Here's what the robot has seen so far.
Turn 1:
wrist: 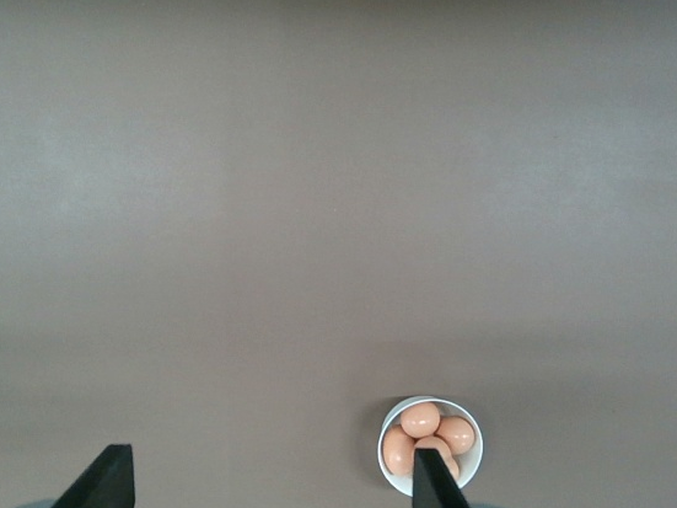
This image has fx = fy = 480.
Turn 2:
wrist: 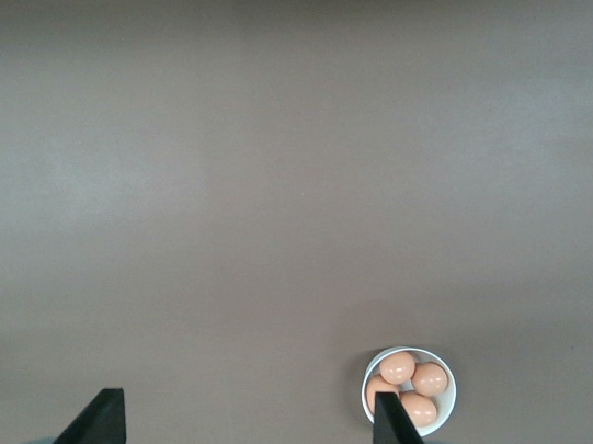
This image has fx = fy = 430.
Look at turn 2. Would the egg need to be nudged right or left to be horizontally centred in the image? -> left
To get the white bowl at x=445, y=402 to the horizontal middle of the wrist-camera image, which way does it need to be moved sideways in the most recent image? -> left
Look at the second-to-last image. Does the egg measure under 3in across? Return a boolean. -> True
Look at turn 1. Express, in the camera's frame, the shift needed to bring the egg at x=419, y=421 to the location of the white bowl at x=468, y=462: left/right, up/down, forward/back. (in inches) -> right 2.3, down 2.0 and forward 0.5
